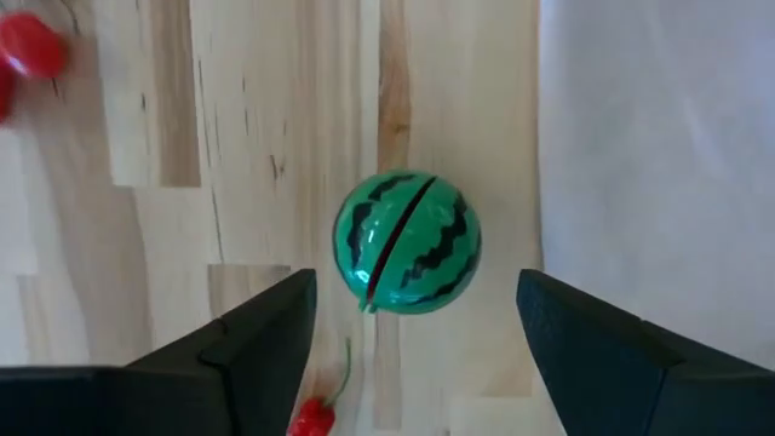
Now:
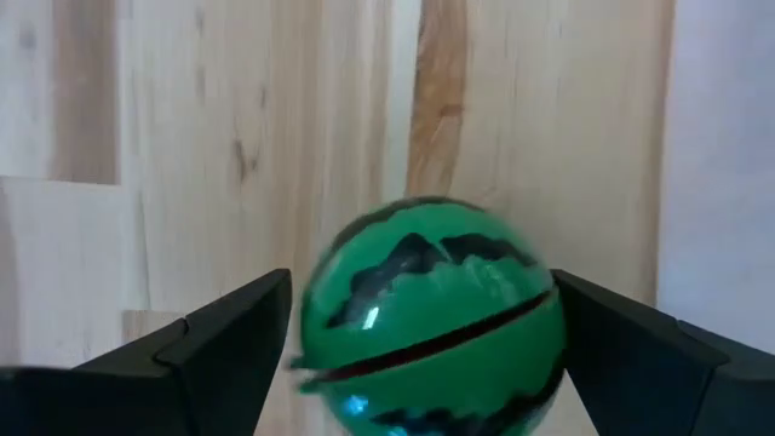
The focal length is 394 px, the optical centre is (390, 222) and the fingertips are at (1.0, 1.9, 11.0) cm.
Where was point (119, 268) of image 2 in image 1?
[203, 238]
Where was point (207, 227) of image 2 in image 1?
[256, 208]
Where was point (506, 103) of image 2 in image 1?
[437, 122]
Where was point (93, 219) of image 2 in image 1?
[187, 209]
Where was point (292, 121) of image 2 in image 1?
[303, 141]
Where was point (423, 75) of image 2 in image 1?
[383, 107]
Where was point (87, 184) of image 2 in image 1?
[183, 187]
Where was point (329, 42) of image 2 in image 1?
[323, 90]
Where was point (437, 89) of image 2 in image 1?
[393, 115]
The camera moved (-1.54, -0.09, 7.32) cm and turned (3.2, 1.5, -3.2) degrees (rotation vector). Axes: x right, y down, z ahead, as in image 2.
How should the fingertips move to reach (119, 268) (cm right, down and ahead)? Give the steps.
In image 1: (203, 238)
Lens distortion: small
Without the rotation = (203, 238) rotated by (-3.2, -1.5, 3.2) degrees = (188, 250)
Parallax in x = 188 - 119 = 69 px
Pixels from centre = 188 - 390 = -202 px
Depth = (focal length · move right - pixels from centre · move ahead) / parallax = (394 · (-1.54) - (-202) · 7.32) / 69 = (-606.76 - (-1478.64)) / 69 = 871.88 / 69 = 12.6 cm
Right of the camera ≈ -8.8 cm
Down from the camera ≈ 1.5 cm
From the fingertips = (right, down, depth) - fingertips = (-8.8, 1.5, 12.6) - (1.0, 1.9, 11.0) = (-9.8, -0.4, 1.6) cm
Between the fingers? no
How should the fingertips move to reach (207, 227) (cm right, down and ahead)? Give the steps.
In image 1: (256, 208)
Lens distortion: small
Without the rotation = (256, 208) rotated by (-3.2, -1.5, 3.2) degrees = (245, 222)
Parallax in x = 245 - 207 = 38 px
Pixels from centre = 245 - 390 = -145 px
Depth = (focal length · move right - pixels from centre · move ahead) / parallax = (394 · (-1.54) - (-145) · 7.32) / 38 = (-606.76 - (-1061.4)) / 38 = 454.64 / 38 = 12.0 cm
Right of the camera = (x - centre x) · depth / focal length = (207 - 390) · 12.0 / 394 = -5.6 cm
Down from the camera = (y - centre y) · depth / focal length = (227 - 222) · 12.0 / 394 = 0.2 cm
From the fingertips = (right, down, depth) - fingertips = (-5.6, 0.2, 12.0) - (1.0, 1.9, 11.0) = (-6.6, -1.7, 1.0) cm
Between the fingers? no
